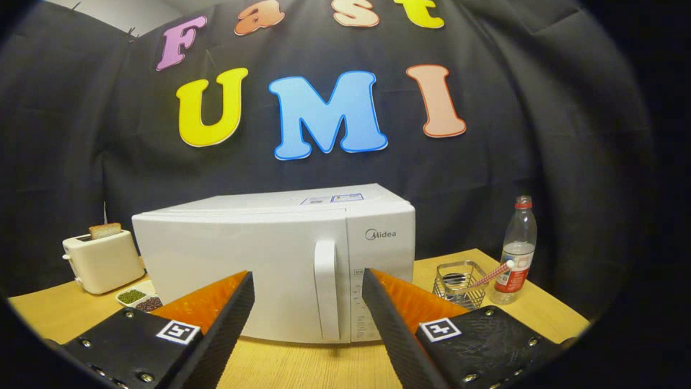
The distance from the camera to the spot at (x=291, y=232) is 0.242 m.
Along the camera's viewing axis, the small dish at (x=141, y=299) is 0.326 m out.
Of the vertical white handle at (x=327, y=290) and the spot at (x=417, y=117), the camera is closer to the vertical white handle at (x=327, y=290).
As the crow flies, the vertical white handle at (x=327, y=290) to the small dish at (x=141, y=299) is 0.467 m.
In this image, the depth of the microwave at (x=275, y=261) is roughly 0.248 m.
